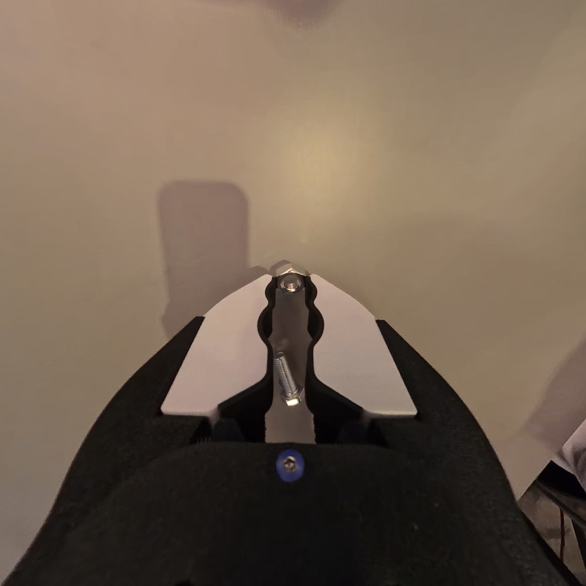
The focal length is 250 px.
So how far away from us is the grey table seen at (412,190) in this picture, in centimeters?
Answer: 14.6 cm
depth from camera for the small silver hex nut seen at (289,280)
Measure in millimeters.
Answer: 141 mm
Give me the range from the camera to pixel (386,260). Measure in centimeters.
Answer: 16.0 cm
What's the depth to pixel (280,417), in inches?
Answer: 8.0 in
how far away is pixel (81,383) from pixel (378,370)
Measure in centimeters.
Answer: 20.2 cm
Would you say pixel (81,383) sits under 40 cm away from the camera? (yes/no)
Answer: Yes
